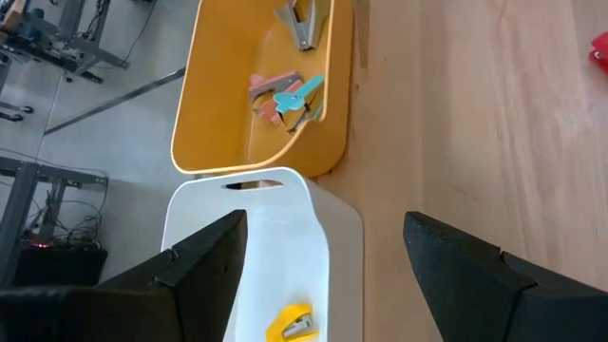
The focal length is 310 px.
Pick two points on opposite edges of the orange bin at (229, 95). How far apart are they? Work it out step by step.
Actual size ≈ 15.1 cm
Edge pixels: (183, 84), (350, 89)
Apparent size = √((350 - 183)² + (89 - 84)²) = 167 px
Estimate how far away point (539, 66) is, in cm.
18.8
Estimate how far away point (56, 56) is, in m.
2.978
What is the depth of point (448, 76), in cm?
22.0
